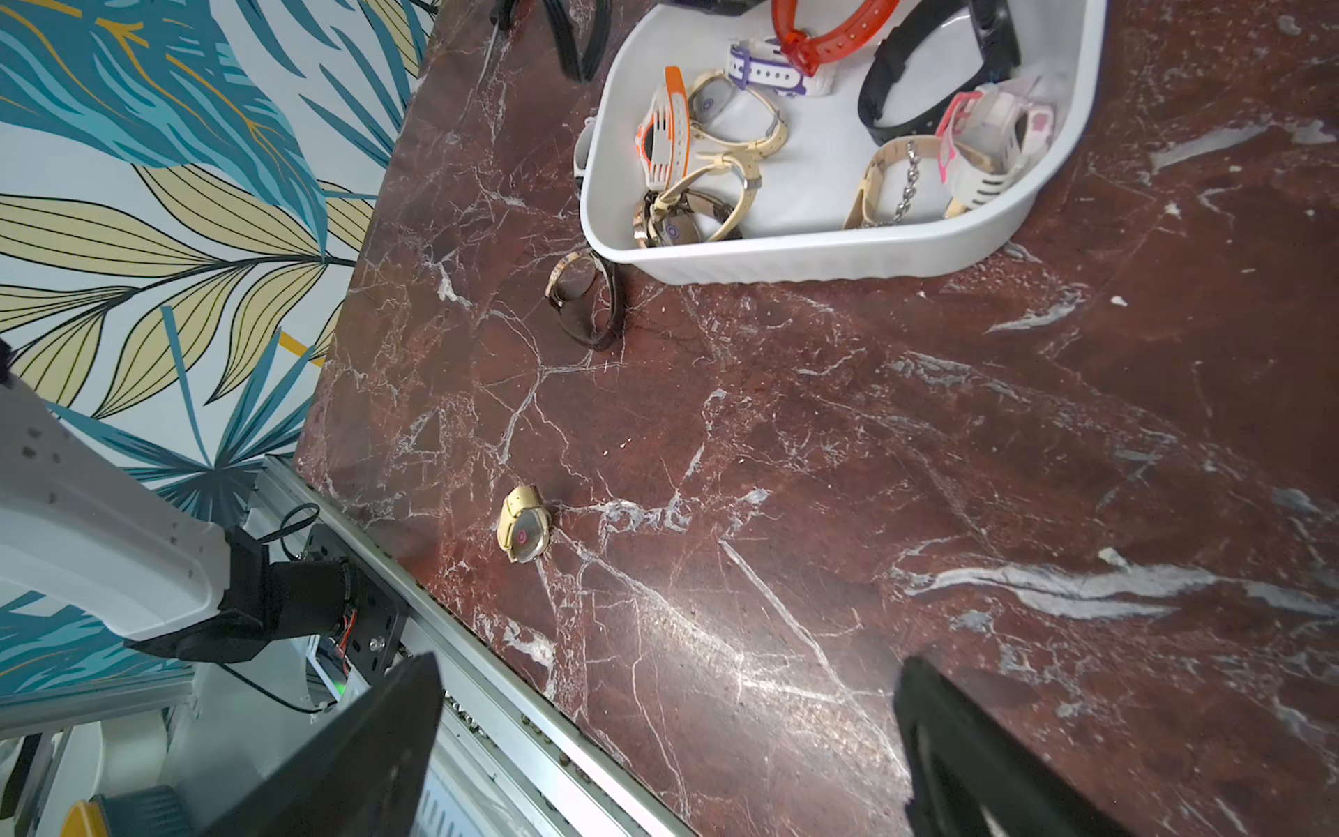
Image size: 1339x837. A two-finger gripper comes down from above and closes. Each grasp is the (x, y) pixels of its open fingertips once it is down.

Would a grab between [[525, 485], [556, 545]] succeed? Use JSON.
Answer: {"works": true}

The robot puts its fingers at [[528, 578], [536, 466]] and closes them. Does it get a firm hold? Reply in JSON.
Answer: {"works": true}

